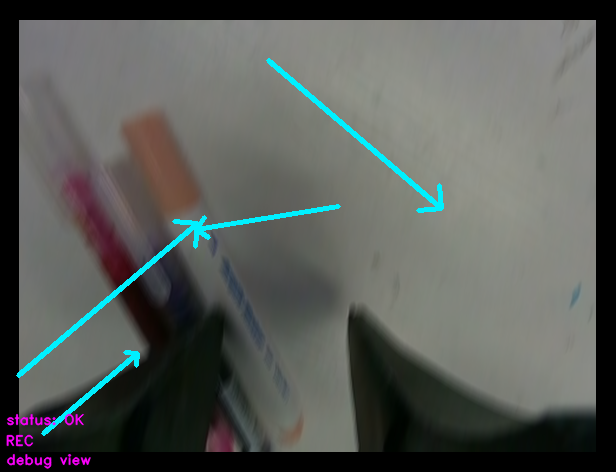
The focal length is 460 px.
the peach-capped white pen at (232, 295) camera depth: 15.3 centimeters
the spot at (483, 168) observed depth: 15.1 centimeters
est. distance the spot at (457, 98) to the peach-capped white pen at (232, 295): 9.6 centimeters
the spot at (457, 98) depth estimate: 14.4 centimeters
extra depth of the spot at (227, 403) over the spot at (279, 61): 2.2 centimeters
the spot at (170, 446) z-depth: 9.0 centimeters
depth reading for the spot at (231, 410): 16.0 centimeters
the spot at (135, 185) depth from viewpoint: 14.2 centimeters
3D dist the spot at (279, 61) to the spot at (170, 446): 10.7 centimeters
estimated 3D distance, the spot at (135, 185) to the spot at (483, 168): 11.1 centimeters
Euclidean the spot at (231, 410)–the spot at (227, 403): 0.3 centimeters
